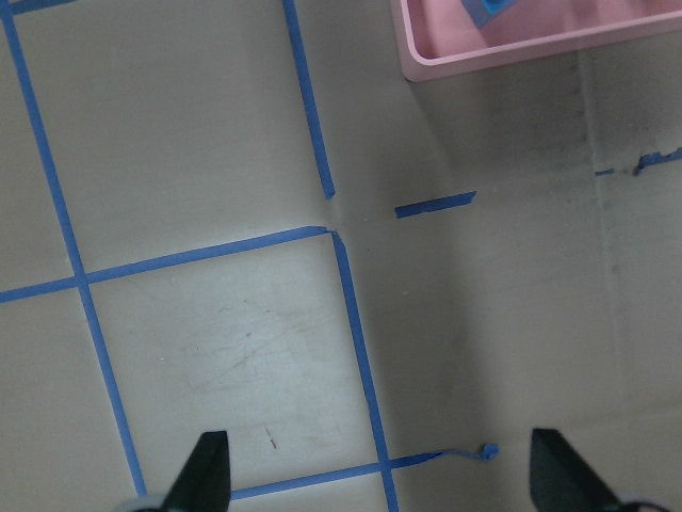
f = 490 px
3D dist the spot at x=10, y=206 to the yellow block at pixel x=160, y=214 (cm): not in view
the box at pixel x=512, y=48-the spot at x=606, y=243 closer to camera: box at pixel x=512, y=48
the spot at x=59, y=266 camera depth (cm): 45
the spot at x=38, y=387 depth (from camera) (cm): 47
